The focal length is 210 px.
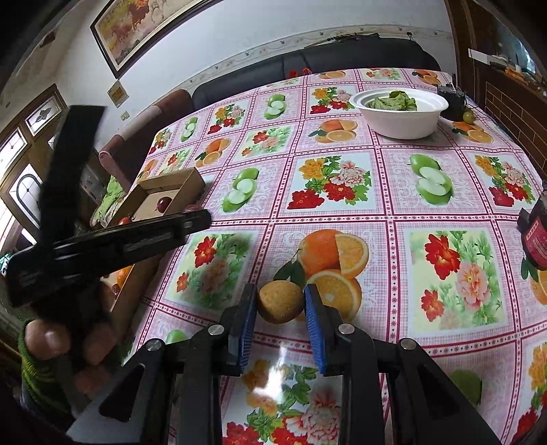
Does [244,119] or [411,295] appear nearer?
[411,295]

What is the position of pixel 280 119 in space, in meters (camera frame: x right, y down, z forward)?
(0.002, -0.232, 0.375)

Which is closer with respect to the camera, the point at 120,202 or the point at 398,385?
the point at 398,385

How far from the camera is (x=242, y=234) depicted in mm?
233

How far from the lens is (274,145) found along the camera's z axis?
326 mm

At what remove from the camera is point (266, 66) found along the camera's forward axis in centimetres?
110.7

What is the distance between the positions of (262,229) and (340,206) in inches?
3.44

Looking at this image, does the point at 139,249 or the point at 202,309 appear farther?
the point at 202,309

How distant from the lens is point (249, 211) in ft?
0.826

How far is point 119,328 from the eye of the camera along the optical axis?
7.30 inches

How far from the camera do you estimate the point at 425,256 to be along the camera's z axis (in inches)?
5.77

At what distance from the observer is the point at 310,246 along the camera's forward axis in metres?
0.193

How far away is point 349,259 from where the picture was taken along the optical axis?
0.172 m

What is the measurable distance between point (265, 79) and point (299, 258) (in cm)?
144.7

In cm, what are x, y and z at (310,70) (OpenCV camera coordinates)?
(19.1, -100.0, 97.5)

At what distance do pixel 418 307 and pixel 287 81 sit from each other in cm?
51.6

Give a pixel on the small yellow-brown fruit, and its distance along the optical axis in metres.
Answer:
[280, 302], 0.112 metres

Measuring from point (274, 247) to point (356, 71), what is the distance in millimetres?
464
